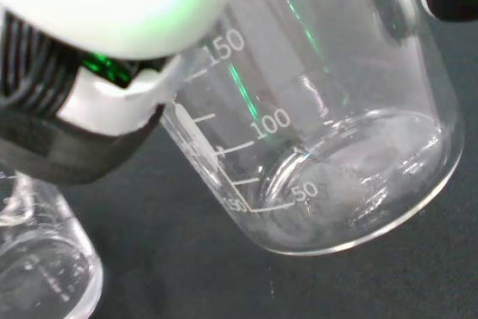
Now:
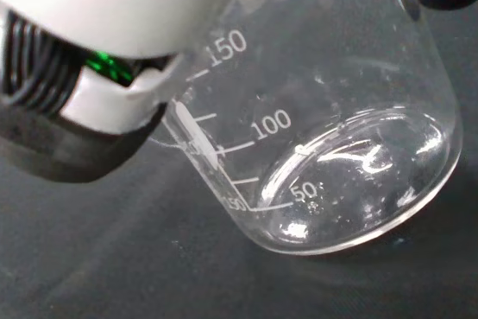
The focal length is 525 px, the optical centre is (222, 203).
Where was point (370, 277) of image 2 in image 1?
[412, 222]
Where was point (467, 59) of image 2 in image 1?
[467, 103]
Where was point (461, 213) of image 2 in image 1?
[458, 199]
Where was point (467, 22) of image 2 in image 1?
[469, 75]
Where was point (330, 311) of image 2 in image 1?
[392, 236]
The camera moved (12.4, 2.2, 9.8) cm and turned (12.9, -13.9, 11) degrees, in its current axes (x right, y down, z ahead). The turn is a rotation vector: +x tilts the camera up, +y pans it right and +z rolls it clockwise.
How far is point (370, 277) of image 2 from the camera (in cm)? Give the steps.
Match in image 1: (412, 222)
Lens distortion: small
With the camera's turn undone = (412, 222) rotated by (-12.9, 13.9, -11) degrees = (594, 297)
Disparity in x = 594 − 370 = 224 px
Pixels from centre = 594 − 222 = 372 px
Depth = (focal length × move right − pixels from centre × move ahead) / disparity = (525 × 12.4 − 372 × 9.8) / 224 = (6510 − 3645.6) / 224 = 2864.4 / 224 = 12.8 cm
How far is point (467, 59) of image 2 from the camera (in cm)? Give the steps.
Match in image 1: (467, 103)
Lens distortion: small
With the camera's turn undone = (467, 103) rotated by (-12.9, 13.9, -11) degrees = (618, 153)
Disparity in x = 618 − 467 = 151 px
Pixels from centre = 618 − 222 = 396 px
Depth = (focal length × move right − pixels from centre × move ahead) / disparity = (525 × 12.4 − 396 × 9.8) / 151 = (6510 − 3880.8) / 151 = 2629.2 / 151 = 17.4 cm
